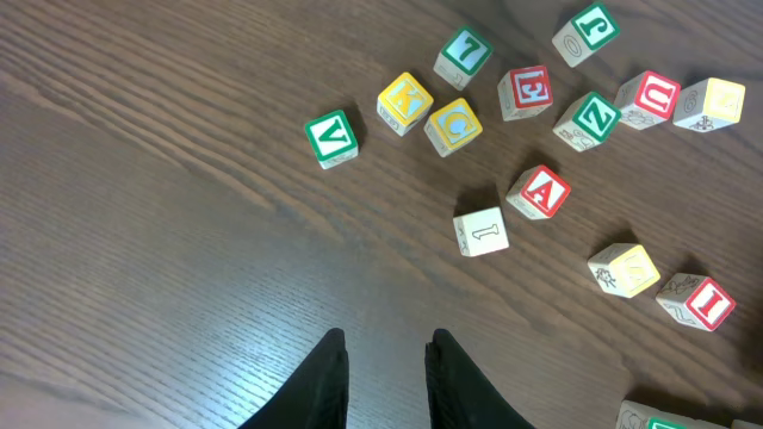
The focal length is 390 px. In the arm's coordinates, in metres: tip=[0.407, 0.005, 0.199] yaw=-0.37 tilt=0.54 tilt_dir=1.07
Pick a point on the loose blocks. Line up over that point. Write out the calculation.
Loose blocks: at (526, 94)
Where the gripper would land: (361, 280)
Offset right in the picture ≈ 0.119 m
Offset up in the picture ≈ 0.138 m
Picture right, in the arm's axes = (cos(yaw), sin(yaw)) = (cos(-0.37), sin(-0.37)) = (0.932, -0.362)
Picture up, in the arm's axes = (-sin(yaw), cos(yaw)) = (0.362, 0.932)
Move = offset right × picture right + offset up × picture up = 0.119 × (0.932, -0.362) + 0.138 × (0.362, 0.932) = (0.161, 0.086) m
New position = tip + move = (0.407, 0.005) + (0.161, 0.086) = (0.568, 0.091) m
Distance to move = √(0.161² + 0.086²) = 0.183 m
Lined up already (within 0.02 m)? 0.183 ≥ 0.02, so no
